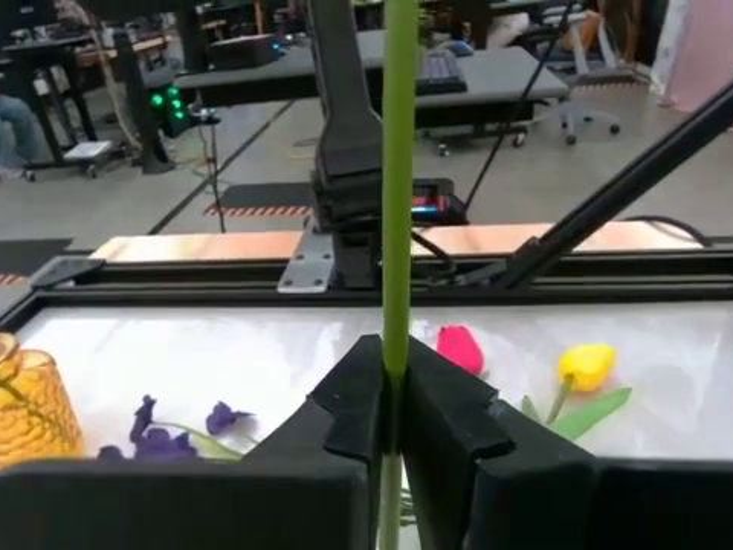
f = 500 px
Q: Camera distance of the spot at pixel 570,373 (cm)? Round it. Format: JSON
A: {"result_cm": 37}
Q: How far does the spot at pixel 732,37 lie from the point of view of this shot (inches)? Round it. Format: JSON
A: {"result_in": 130}
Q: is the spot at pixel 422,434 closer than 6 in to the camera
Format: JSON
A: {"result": true}
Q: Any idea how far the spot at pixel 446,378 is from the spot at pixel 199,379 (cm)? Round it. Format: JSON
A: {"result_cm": 38}
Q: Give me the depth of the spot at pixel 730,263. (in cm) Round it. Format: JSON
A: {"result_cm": 47}
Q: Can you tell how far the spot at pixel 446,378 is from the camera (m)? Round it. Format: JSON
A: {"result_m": 0.08}
